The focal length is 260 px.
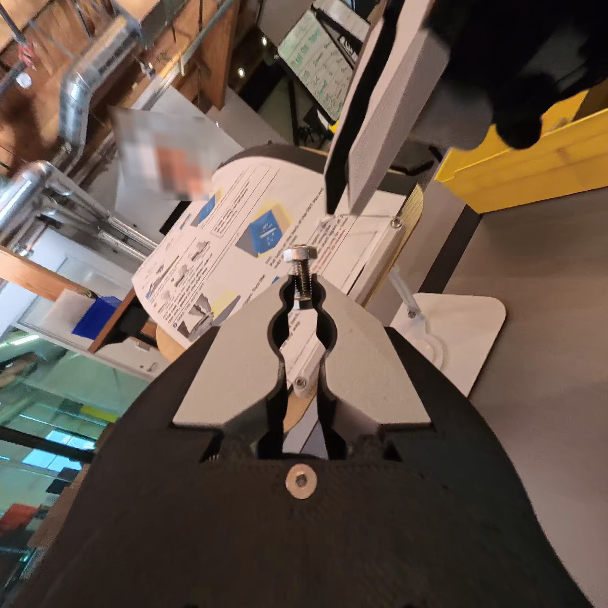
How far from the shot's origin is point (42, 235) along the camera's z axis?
2.980 meters

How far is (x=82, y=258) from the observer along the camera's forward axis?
3.136m

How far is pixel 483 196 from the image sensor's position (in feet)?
1.257

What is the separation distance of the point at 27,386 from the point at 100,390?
908 mm

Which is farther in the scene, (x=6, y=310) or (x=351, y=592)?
(x=6, y=310)

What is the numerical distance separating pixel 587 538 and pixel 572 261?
0.254 metres

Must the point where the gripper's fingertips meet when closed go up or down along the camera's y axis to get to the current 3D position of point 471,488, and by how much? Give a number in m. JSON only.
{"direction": "down", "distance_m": 0.053}

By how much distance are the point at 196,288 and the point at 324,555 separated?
340mm

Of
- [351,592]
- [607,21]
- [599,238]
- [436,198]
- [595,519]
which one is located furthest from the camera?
[436,198]

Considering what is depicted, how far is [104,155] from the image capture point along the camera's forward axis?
139.04 inches

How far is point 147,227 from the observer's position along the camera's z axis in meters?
3.897

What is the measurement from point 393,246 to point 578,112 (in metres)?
0.258

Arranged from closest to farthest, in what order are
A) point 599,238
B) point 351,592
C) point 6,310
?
1. point 351,592
2. point 599,238
3. point 6,310

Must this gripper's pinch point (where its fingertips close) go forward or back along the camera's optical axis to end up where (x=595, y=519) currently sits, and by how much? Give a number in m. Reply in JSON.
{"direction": "forward", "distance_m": 0.029}

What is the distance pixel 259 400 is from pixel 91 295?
5.341 feet

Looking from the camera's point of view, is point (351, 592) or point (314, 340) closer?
point (351, 592)

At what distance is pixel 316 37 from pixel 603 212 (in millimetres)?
1211

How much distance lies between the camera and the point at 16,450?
3.919 metres

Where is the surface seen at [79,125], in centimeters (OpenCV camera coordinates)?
(-218.7, -174.0, 248.3)

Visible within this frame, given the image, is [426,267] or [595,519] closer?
[595,519]

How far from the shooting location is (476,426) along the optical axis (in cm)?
6.2

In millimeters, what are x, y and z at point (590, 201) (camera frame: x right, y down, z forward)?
(335, -120, 298)

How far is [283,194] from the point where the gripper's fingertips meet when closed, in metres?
0.234

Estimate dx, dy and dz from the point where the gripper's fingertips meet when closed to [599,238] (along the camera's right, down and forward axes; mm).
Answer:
(314, -54, 120)

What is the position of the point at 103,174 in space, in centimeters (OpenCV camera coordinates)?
(-285.7, -184.4, 362.8)

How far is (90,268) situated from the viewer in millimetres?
3185

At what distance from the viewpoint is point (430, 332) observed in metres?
0.374
